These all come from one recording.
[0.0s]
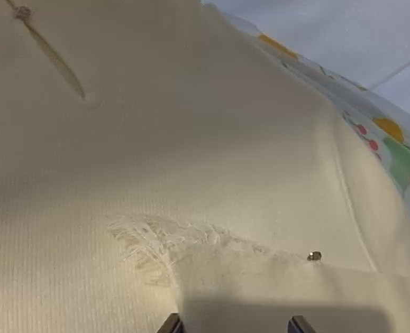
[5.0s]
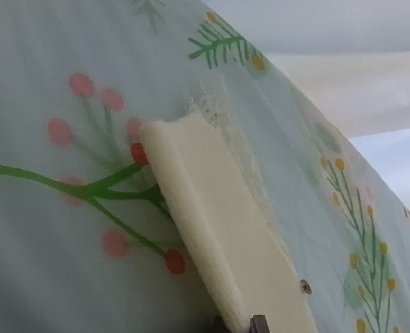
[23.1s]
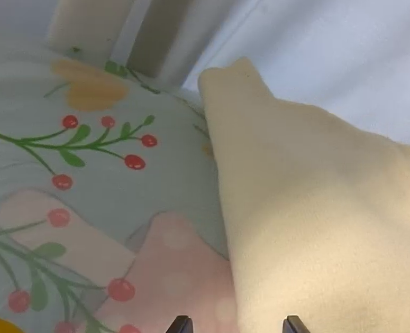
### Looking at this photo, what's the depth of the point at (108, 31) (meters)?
0.330m

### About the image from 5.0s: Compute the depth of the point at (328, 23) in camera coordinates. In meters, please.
0.309m

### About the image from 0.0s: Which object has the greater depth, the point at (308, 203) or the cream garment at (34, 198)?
the point at (308, 203)

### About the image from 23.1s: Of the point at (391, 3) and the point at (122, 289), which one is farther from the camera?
the point at (391, 3)

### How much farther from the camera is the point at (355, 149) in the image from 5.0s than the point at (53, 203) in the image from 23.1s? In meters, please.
0.179m

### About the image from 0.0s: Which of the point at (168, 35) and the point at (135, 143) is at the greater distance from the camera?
the point at (168, 35)

